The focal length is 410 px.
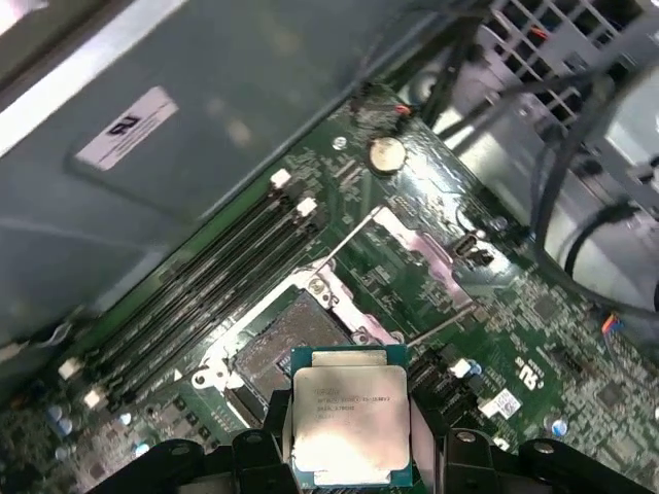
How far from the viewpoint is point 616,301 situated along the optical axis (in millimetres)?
239

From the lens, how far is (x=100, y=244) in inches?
6.51

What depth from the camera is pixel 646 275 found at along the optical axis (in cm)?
24.0

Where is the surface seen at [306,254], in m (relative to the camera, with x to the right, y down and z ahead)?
(-0.011, 0.002, 0.227)

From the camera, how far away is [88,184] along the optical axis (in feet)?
0.420

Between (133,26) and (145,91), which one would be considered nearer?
(133,26)

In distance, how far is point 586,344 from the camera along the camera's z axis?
224 millimetres

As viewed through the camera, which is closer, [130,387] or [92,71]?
[92,71]

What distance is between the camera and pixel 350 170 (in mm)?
231

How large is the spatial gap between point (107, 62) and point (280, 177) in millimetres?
132

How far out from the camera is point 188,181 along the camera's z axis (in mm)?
178

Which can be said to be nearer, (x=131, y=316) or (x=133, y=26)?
(x=133, y=26)

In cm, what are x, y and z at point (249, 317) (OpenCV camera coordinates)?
(-4.2, 3.6, 22.4)

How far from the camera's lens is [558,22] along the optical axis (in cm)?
19.3

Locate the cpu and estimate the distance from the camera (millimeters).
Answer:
(351,416), 153 millimeters

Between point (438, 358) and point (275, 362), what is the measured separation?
0.280 ft

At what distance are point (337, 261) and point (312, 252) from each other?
0.015 metres

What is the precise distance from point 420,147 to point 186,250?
0.144 metres
